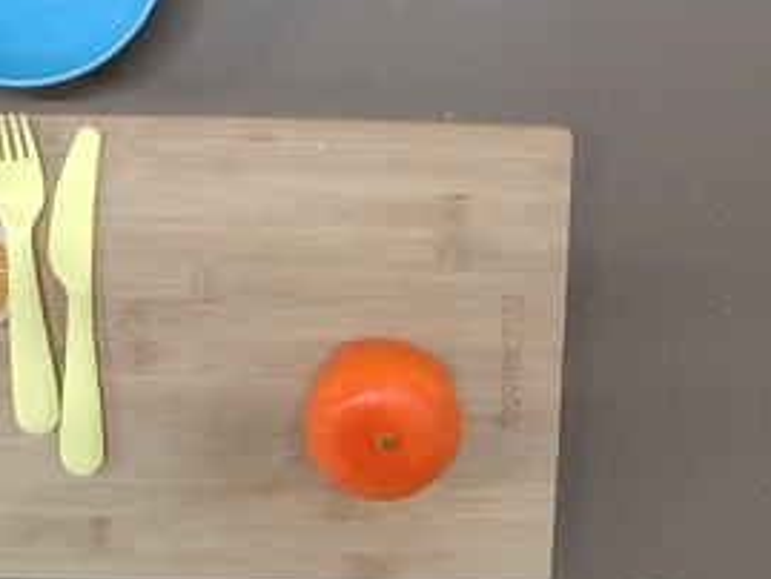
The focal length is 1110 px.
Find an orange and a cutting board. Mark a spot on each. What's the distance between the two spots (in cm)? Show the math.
Orange: pixel (385, 425), depth ≈ 49.9 cm
Cutting board: pixel (259, 239), depth ≈ 54.4 cm
Offset across the image ≈ 10.2 cm
Depth offset = 54.4 - 49.9 = 4.5 cm
Total distance = √(offset across the image² + depth offset²) = √(10.2² + 4.5²) = 11.1 cm
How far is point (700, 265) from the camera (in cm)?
56.8
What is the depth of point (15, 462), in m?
0.554
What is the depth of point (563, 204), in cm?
54.6
